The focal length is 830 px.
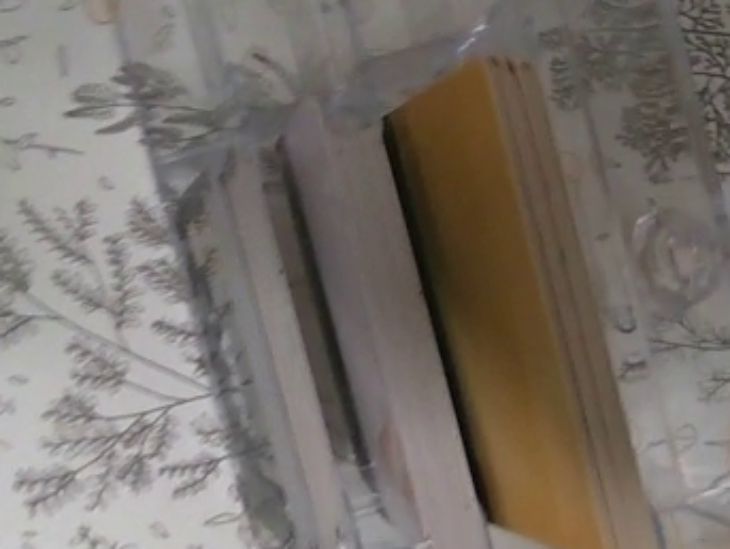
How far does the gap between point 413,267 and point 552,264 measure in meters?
0.029

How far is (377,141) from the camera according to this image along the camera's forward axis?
0.510 ft

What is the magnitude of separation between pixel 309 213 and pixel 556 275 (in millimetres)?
58

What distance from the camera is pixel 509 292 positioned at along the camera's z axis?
0.145 metres

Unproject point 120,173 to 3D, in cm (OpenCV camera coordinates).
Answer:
(-6.8, -2.8, 22.7)

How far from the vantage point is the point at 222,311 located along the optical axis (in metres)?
0.229

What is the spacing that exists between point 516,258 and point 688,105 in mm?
121

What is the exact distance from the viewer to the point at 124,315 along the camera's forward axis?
0.746 feet

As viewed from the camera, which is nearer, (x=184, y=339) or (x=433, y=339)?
(x=433, y=339)

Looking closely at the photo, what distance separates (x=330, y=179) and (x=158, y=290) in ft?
0.294

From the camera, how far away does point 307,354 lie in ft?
0.587

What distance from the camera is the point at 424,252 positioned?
0.530 ft

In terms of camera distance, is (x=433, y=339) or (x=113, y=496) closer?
(x=433, y=339)

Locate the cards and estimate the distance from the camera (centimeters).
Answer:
(503,324), 14.9 centimeters

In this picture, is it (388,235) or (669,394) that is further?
(669,394)

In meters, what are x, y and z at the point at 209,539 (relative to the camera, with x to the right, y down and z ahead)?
(-0.044, 0.075, 0.230)

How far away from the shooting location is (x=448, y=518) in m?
0.156

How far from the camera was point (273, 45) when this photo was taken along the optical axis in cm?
22.9

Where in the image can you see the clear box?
(673, 301)
